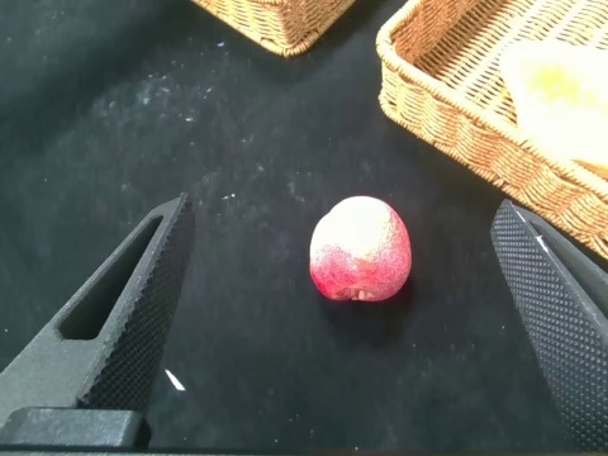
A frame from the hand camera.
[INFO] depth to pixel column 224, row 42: 42.4 centimetres
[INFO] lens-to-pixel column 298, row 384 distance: 29.1 centimetres
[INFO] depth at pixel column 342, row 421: 27.6 centimetres
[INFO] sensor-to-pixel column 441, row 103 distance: 28.1 centimetres
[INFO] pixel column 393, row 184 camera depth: 33.0 centimetres
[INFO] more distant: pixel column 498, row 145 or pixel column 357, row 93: Pixel column 357, row 93
